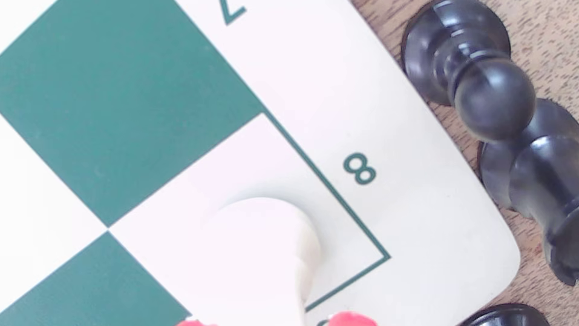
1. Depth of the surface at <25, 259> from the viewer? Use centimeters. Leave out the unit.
13.5
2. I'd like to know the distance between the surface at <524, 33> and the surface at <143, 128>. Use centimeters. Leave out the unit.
6.7
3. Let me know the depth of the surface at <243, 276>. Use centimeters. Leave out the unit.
12.1
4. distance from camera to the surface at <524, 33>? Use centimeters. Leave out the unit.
12.1
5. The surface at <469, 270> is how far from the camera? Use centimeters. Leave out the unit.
13.8
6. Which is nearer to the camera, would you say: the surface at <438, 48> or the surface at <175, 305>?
surface at <438, 48>
